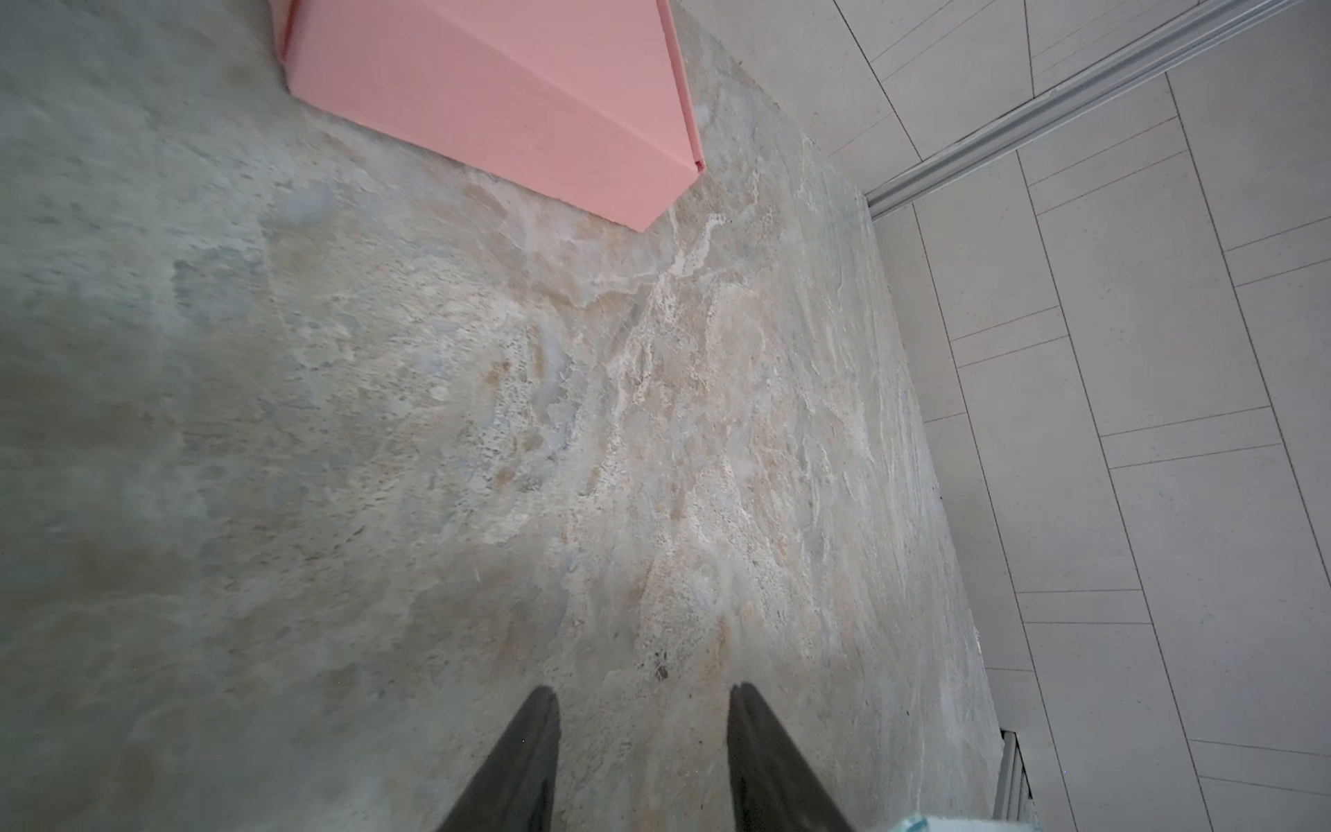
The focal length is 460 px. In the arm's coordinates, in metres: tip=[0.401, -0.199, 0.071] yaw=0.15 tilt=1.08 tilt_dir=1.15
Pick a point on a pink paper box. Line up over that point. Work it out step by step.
Pink paper box: at (543, 91)
Going straight down, the gripper lands at: (483, 692)
Error right in the image ≈ -0.025 m (as if seen from straight overhead; perspective puts the point's pixel right of the landing spot)
Error up in the image ≈ 0.167 m
Image right, in the arm's axes = (cos(yaw), sin(yaw)) = (cos(0.15), sin(0.15)) = (0.989, 0.149)
Image up, in the arm's axes = (-sin(yaw), cos(yaw)) = (-0.149, 0.989)
Move = error right × image right + error up × image up = -0.025 × (0.989, 0.149) + 0.167 × (-0.149, 0.989) = (-0.050, 0.161) m
New position = tip + move = (0.401, -0.199) + (-0.050, 0.161) = (0.351, -0.038) m
Length of the move = √((-0.050)² + 0.161²) = 0.169 m
Lined up to begin with (within 0.02 m)? 0.169 ≥ 0.02, so no
